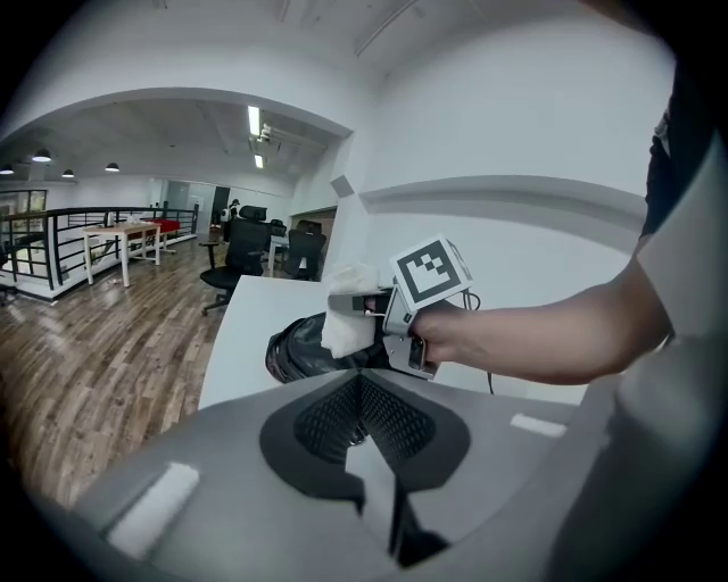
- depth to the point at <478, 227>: 75.7 centimeters
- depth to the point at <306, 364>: 28.6 centimeters
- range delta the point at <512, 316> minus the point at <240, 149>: -358.8 centimeters
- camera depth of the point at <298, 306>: 59.1 centimeters
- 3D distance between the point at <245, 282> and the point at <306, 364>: 58.4 centimeters
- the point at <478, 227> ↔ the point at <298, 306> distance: 92.9 centimeters
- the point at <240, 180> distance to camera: 418.5 centimeters
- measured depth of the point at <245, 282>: 67.6 centimeters
